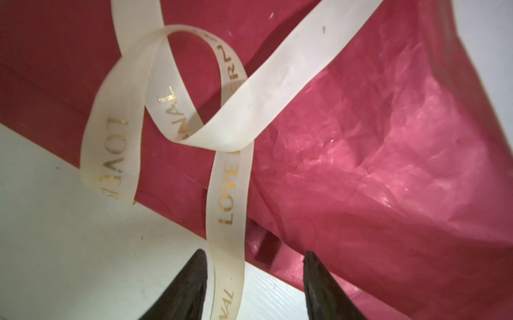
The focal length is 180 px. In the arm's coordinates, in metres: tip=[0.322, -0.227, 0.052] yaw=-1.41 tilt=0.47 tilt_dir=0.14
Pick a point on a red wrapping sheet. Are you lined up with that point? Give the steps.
Red wrapping sheet: pixel (382, 186)
Spot straight below the gripper: (253, 235)
Offset right in the picture: about 0.074 m
Offset up in the picture: about 0.037 m
Picture right, in the arm's axes = (cos(yaw), sin(yaw)) = (cos(-1.41), sin(-1.41)) = (0.160, -0.987)
Picture up, in the arm's axes = (-sin(yaw), cos(yaw)) = (0.987, 0.160)
Move = offset right * picture right + offset up * picture up = 0.074 * (0.160, -0.987) + 0.037 * (0.987, 0.160) = (0.048, -0.067) m
Target = tip + move = (0.322, -0.227) + (0.048, -0.067) = (0.370, -0.294) m
Length of the move = sqrt(0.048^2 + (-0.067)^2) = 0.082 m
Lined up (within 0.02 m)? 0.082 >= 0.02, so no
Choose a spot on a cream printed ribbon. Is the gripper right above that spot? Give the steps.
Cream printed ribbon: pixel (287, 67)
Spot straight below the gripper: (253, 235)
Offset right in the picture: about 0.016 m
Offset up in the picture: about 0.092 m
Picture right, in the arm's axes = (cos(yaw), sin(yaw)) = (cos(-1.41), sin(-1.41)) = (0.160, -0.987)
Picture up, in the arm's axes = (-sin(yaw), cos(yaw)) = (0.987, 0.160)
Move = offset right * picture right + offset up * picture up = 0.016 * (0.160, -0.987) + 0.092 * (0.987, 0.160) = (0.093, -0.001) m
Target = tip + move = (0.322, -0.227) + (0.093, -0.001) = (0.415, -0.228) m
Length of the move = sqrt(0.093^2 + (-0.001)^2) = 0.093 m
Lined up (within 0.02 m)? 0.093 >= 0.02, so no
